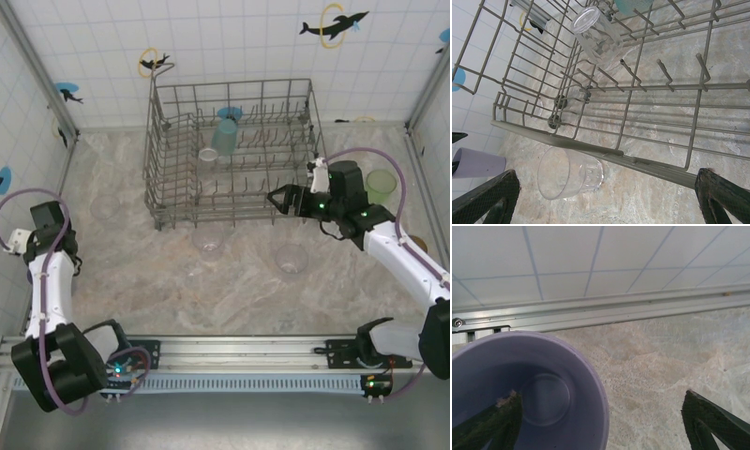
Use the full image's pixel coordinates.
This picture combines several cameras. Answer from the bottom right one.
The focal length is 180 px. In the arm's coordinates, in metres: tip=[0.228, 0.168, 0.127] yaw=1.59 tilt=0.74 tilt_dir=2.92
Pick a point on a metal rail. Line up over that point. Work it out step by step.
Metal rail: at (591, 310)
Spot straight below the gripper: (603, 401)
Error right in the image ~ 0.016 m (as if seen from straight overhead; perspective puts the point's pixel left of the landing spot)
Error up in the image ~ 0.109 m
Image right, in the arm's axes = (cos(yaw), sin(yaw)) = (cos(1.59), sin(1.59)) = (-0.019, 1.000)
Image up, in the arm's axes = (-sin(yaw), cos(yaw)) = (-1.000, -0.019)
Move = error right * image right + error up * image up = 0.016 * (-0.019, 1.000) + 0.109 * (-1.000, -0.019) = (-0.109, 0.014) m
Goal = tip + move = (0.228, 0.168) + (-0.109, 0.014) = (0.119, 0.182) m
Distance to move = sqrt((-0.109)**2 + 0.014**2) = 0.110 m
Already lined up (within 0.02 m)? 0.110 >= 0.02, so no
